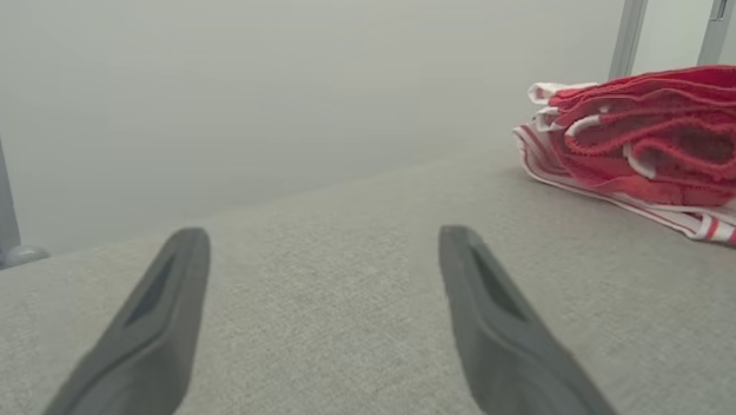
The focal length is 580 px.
From where the picture was taken, point (x=251, y=150) is about 26.6 inches away.
Of point (x=680, y=183) and point (x=352, y=349), the one farther from the camera is point (x=680, y=183).
Of the two, point (x=509, y=238) and point (x=194, y=26), the farther is point (x=194, y=26).
Point (x=194, y=26) lies at a distance from point (x=352, y=349) of about 18.3 inches.
Point (x=632, y=409) has a depth from the camera of 8.0 inches.
The camera is separated from point (x=180, y=150) by 24.4 inches.
